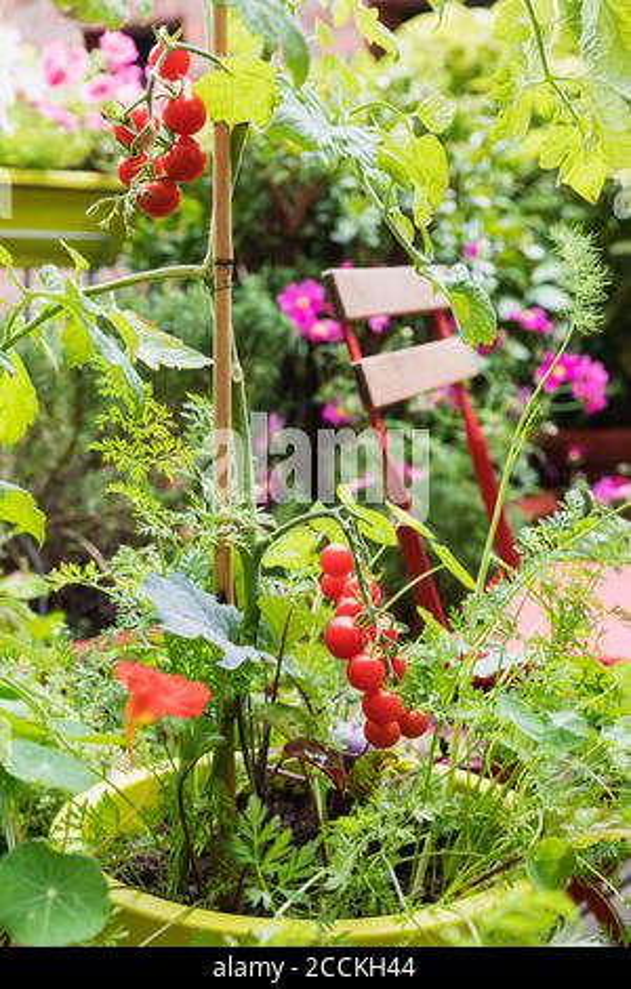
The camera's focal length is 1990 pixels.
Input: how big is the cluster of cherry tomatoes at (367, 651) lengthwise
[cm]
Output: Around 16.9 cm
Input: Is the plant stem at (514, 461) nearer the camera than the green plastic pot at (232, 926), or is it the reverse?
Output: The green plastic pot
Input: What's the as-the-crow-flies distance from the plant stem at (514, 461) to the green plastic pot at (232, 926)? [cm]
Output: Around 48.1 cm
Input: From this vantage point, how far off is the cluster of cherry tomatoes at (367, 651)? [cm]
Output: Around 163.8 cm
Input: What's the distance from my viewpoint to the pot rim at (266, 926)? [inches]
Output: Around 58.6 in
